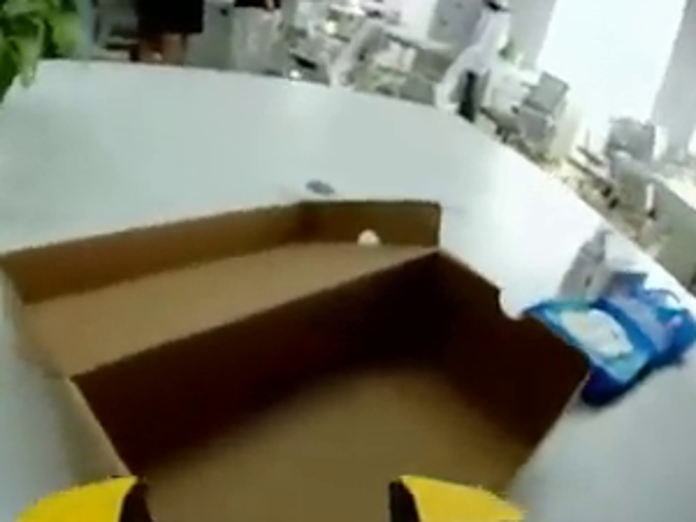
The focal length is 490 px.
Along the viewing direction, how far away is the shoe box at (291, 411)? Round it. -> I'd say 31 centimeters.
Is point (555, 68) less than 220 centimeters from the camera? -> no
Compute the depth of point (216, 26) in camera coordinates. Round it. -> About 274 centimeters from the camera.
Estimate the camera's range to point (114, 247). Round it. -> About 33 centimeters.
